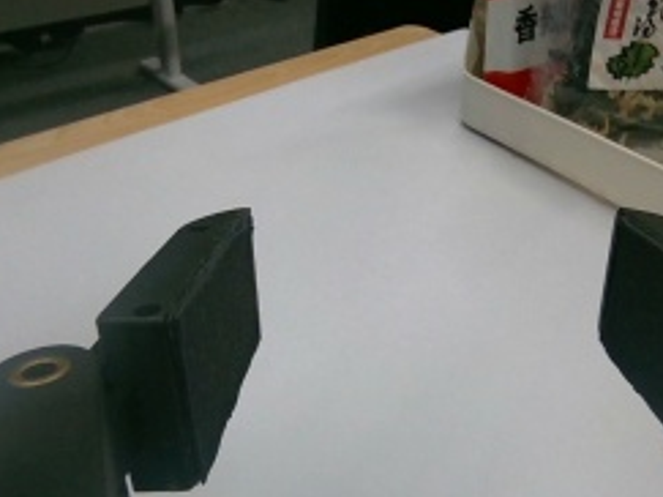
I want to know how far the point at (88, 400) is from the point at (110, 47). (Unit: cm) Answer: about 234.7 cm
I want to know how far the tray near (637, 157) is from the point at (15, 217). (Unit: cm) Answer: about 41.7 cm
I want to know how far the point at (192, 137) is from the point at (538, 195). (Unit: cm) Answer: about 27.4 cm
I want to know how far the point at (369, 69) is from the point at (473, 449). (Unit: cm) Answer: about 43.5 cm
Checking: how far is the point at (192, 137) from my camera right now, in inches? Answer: about 18.8 in
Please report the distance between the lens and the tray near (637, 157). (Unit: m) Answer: about 0.403 m
